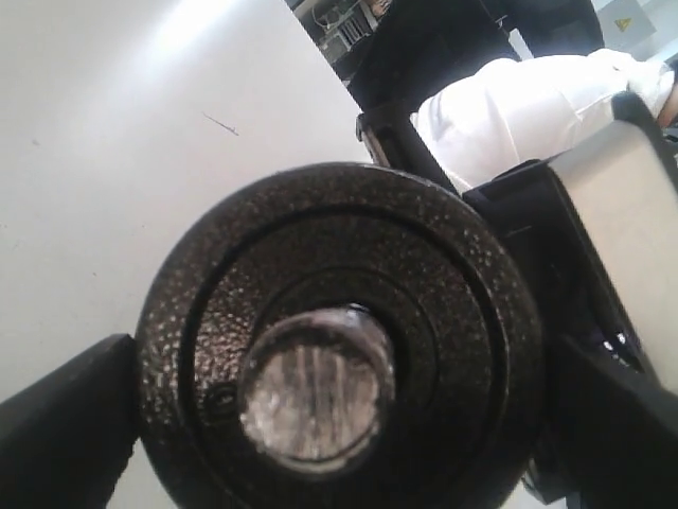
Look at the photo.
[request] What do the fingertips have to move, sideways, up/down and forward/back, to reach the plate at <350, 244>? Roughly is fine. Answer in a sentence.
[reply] It needs 1 mm to the right, 29 mm up and 4 mm forward.
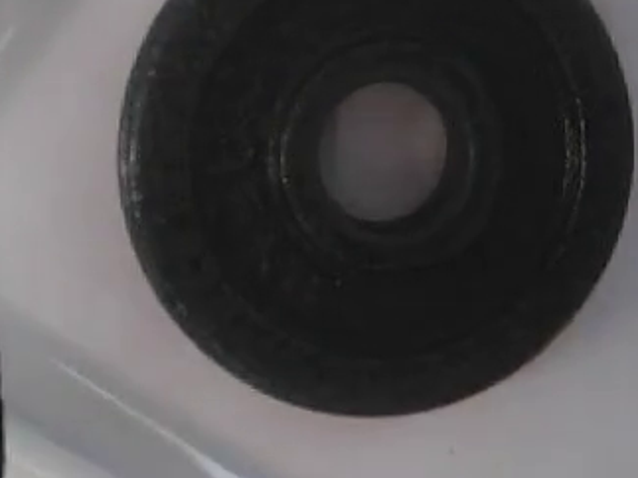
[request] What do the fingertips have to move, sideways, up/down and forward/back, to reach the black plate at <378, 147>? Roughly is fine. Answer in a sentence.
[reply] It needs 2 mm to the right, 3 mm up and 68 mm forward.
